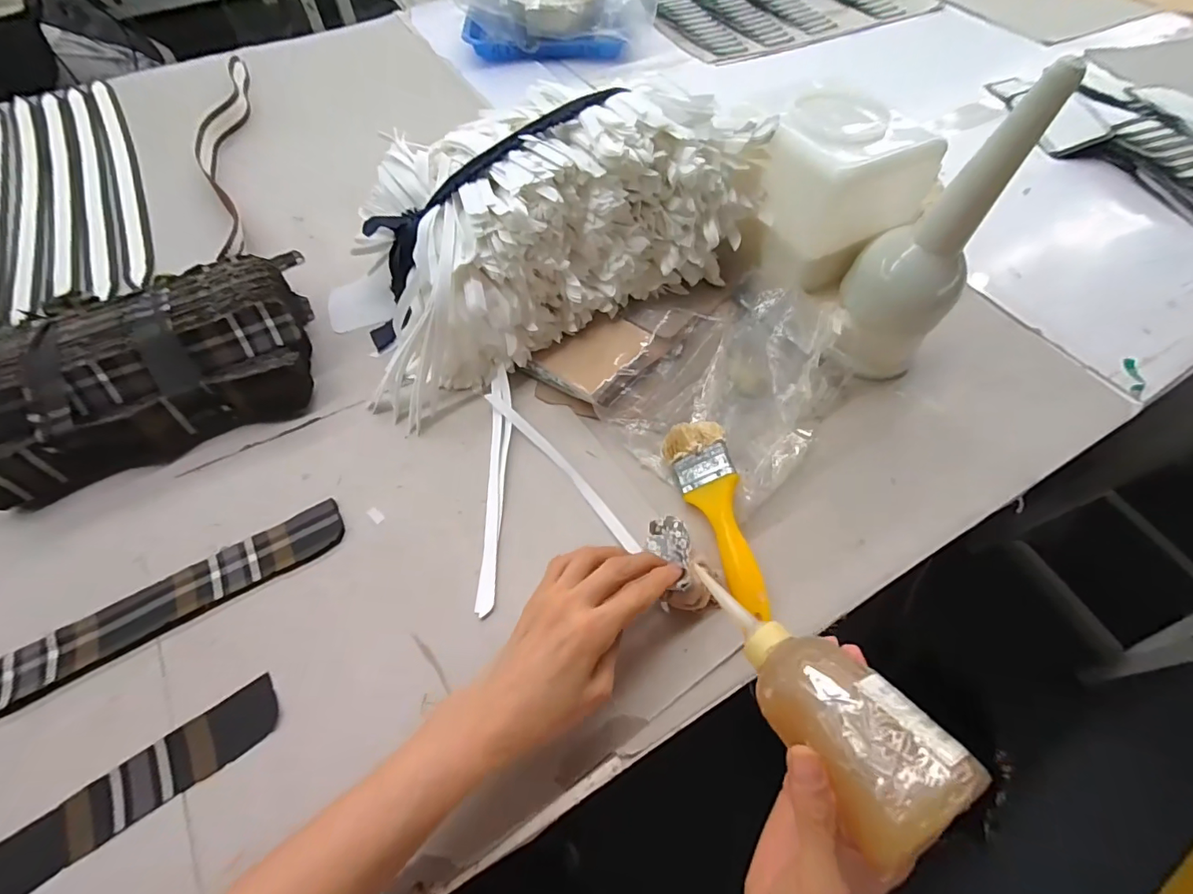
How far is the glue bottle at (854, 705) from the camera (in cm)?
28.4
